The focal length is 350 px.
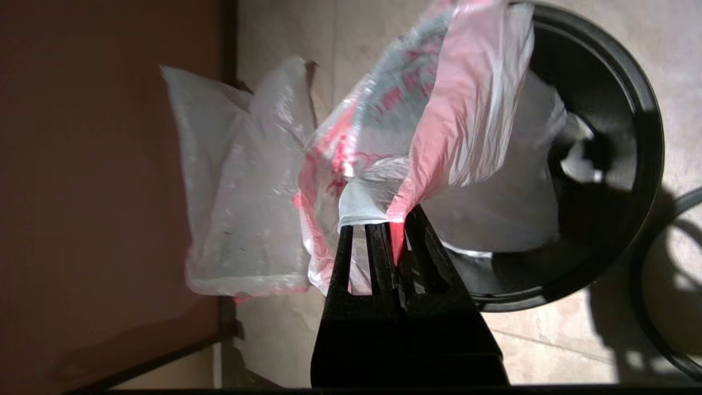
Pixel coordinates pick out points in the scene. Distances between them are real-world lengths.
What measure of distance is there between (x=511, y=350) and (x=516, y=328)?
0.116ft

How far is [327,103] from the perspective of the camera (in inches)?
27.93

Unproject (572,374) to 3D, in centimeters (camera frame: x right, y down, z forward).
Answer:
(30.7, 24.3, 48.4)

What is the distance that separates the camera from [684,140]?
40.4 centimetres

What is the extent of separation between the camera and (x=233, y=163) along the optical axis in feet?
2.422

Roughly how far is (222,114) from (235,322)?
0.517 metres

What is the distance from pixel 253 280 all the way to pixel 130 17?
543 mm

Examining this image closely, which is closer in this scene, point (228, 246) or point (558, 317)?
point (558, 317)

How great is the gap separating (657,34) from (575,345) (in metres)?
0.405

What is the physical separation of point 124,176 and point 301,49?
1.408ft

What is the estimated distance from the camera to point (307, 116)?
70.0cm

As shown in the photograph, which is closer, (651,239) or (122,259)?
(651,239)

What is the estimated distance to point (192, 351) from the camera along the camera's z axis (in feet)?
2.679

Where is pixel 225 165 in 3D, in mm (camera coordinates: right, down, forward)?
(-262, -69, 741)

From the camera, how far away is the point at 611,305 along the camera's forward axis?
1.510ft

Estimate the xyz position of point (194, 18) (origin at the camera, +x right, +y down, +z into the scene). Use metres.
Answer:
(-0.332, -0.383, 0.750)

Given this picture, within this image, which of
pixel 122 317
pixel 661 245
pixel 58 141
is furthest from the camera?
pixel 122 317

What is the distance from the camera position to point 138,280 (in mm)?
700

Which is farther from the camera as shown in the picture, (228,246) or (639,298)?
(228,246)

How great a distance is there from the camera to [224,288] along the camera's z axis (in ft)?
2.336

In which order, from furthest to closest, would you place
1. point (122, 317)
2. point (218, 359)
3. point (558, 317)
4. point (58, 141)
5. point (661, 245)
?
point (218, 359) → point (122, 317) → point (58, 141) → point (558, 317) → point (661, 245)

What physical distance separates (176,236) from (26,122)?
0.318 metres

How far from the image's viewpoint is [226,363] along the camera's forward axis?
0.927m
